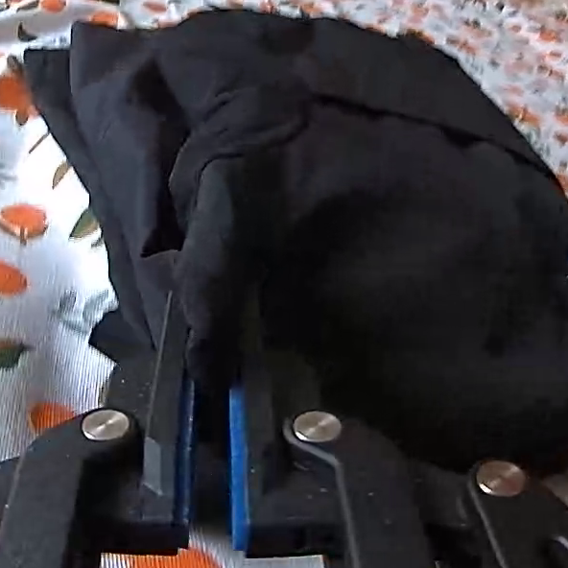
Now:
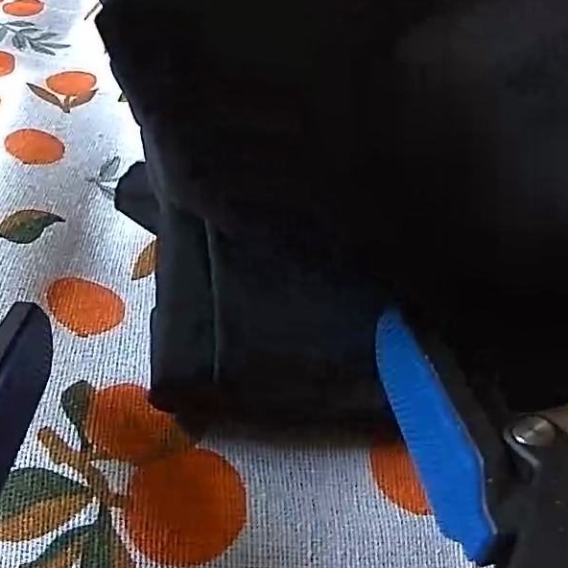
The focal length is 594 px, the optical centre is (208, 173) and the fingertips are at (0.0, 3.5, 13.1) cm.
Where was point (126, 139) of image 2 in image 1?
[78, 275]
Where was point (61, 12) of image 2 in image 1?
[8, 144]
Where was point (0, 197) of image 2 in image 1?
out of view
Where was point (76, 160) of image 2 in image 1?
[38, 293]
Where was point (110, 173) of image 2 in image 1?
[69, 307]
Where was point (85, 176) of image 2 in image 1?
[48, 308]
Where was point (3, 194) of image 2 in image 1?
out of view
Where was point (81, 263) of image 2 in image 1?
[53, 389]
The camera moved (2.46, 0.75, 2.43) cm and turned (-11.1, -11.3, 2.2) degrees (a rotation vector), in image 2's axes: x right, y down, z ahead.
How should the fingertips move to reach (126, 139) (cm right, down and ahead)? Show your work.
In image 1: (78, 275)
Lens distortion: small
Without the rotation = (78, 275) rotated by (11.1, 11.3, -2.2) degrees = (200, 160)
Parallax in x = 200 - 126 = 74 px
Pixels from centre = 200 - 208 = -8 px
Depth = (focal length * move right - pixels from centre * move ahead) / parallax = (594 * 2.46 - (-8) * 2.43) / 74 = (1461.24 - (-19.44)) / 74 = 1480.68 / 74 = 20.0 cm
Right of the camera = (x - centre x) * depth / focal length = (126 - 208) * 20.0 / 594 = -2.8 cm
Down from the camera = (y - centre y) * depth / focal length = (139 - 173) * 20.0 / 594 = -1.1 cm
From the fingertips = (right, down, depth) - fingertips = (-2.8, -1.1, 20.0) - (0.0, 3.5, 13.1) = (-2.8, -4.6, 6.9) cm
Is that point where the fingertips would close? no
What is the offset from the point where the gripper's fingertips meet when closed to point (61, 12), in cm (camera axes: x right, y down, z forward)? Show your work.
In image 1: (8, 144)
Lens distortion: small
Without the rotation = (8, 144) rotated by (11.1, 11.3, -2.2) degrees = (125, 35)
Parallax in x = 125 - 61 = 64 px
Pixels from centre = 125 - 208 = -83 px
Depth = (focal length * move right - pixels from centre * move ahead) / parallax = (594 * 2.46 - (-83) * 2.43) / 64 = (1461.24 - (-201.69)) / 64 = 1662.93 / 64 = 26.0 cm
Right of the camera: about -6.7 cm
Down from the camera: about -7.3 cm
From the fingertips = (right, down, depth) - fingertips = (-6.7, -7.3, 26.0) - (0.0, 3.5, 13.1) = (-6.7, -10.8, 12.9) cm
Is that point where the fingertips would close? no
